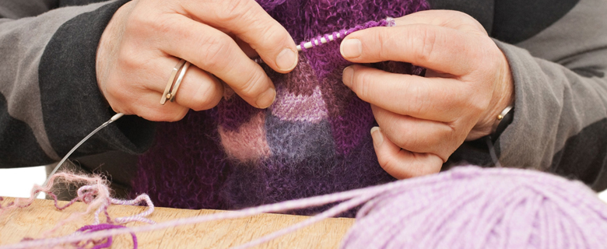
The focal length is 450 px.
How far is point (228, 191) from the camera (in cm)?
28.5
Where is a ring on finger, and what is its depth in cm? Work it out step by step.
Pixel: (174, 81)
Endpoints: (163, 104), (184, 60)
Size in pixels = sqrt((184 - 163)^2 + (104 - 60)^2) = 49 px
Real size ≈ 2.4 cm
Distance from the camera = focal length * real size / size in pixels = 450 * 2.4 / 49 = 22.0 cm
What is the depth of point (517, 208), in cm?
14.8
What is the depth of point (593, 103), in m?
0.310
